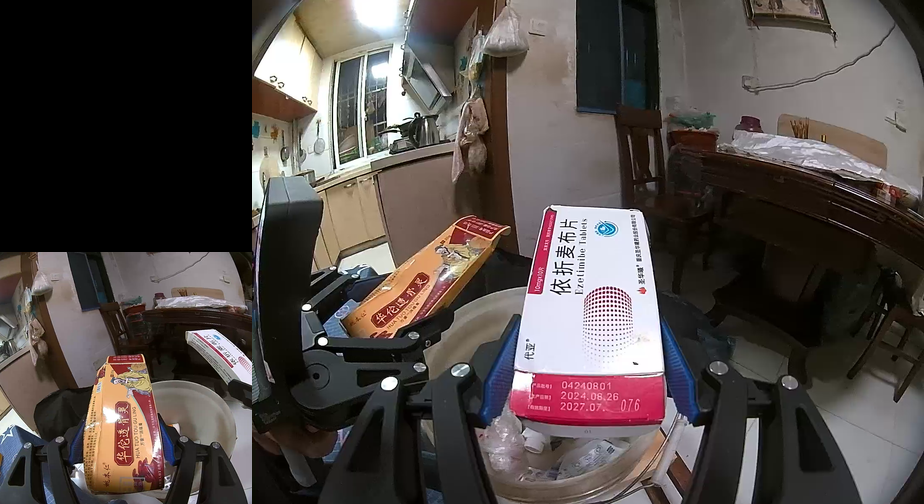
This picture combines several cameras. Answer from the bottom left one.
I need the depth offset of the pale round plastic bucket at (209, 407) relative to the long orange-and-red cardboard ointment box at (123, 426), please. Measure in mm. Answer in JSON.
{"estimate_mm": 121}
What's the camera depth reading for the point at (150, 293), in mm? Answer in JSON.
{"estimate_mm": 1340}
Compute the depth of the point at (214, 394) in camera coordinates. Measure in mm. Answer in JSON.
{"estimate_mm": 198}
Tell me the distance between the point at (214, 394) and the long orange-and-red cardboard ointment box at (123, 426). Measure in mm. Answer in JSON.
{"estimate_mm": 216}
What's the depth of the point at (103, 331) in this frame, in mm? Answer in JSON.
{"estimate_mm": 1223}
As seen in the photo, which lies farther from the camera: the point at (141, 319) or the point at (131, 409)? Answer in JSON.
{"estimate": "point at (141, 319)"}
